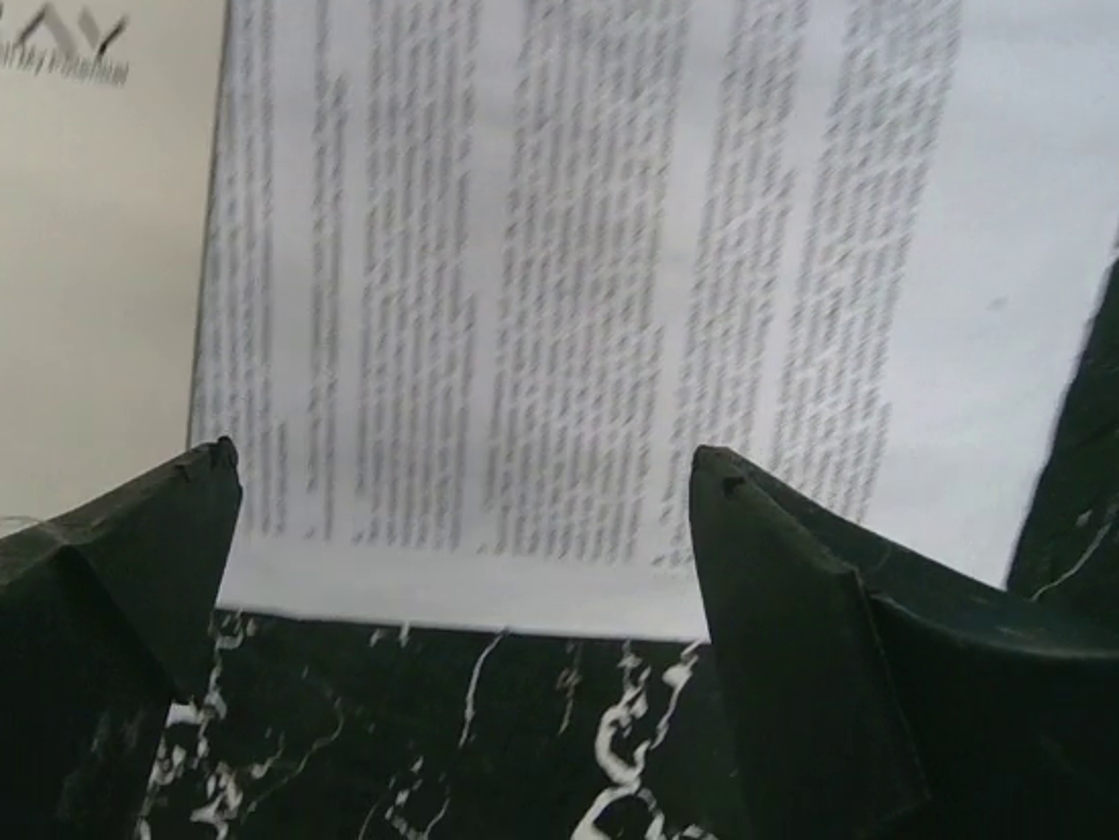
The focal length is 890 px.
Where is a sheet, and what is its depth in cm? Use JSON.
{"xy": [683, 131], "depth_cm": 20.7}
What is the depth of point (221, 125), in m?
0.206
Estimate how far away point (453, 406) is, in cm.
22.8
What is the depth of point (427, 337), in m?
0.223
